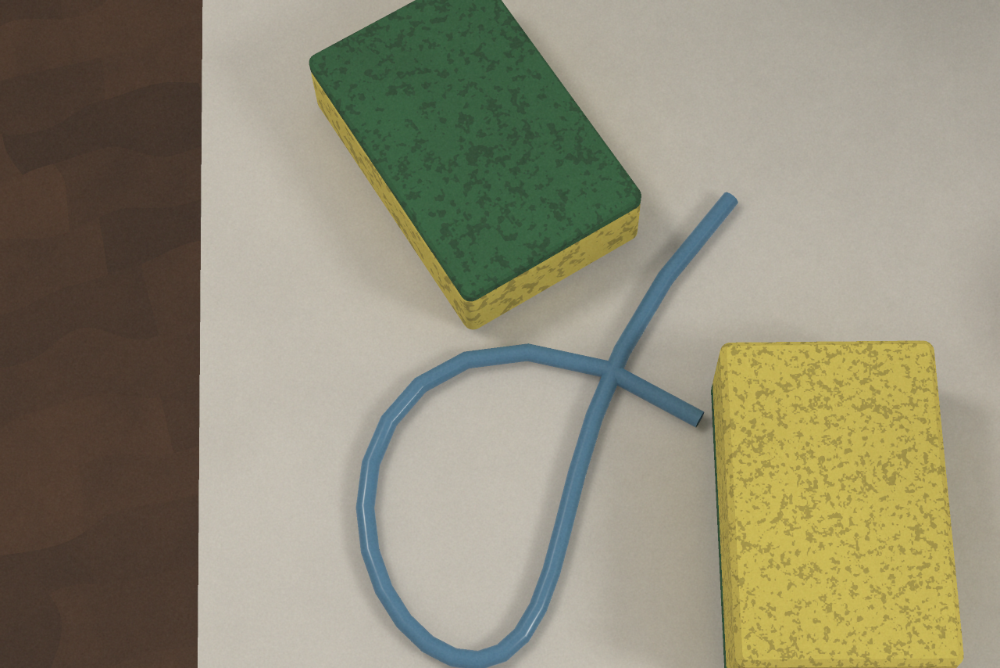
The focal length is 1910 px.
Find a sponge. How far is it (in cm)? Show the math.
Pixel: (476, 152)
Edges: (389, 14), (565, 277)
Size in the image = sqrt((565 - 389)^2 + (277 - 14)^2) = 316 px
Real size ≈ 11.4 cm
Distance from the camera = focal length * real size / size in the image = 1910 * 11.4 / 316 = 68.9 cm
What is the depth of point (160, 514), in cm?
143.8
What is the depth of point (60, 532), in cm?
143.4
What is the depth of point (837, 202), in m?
0.683
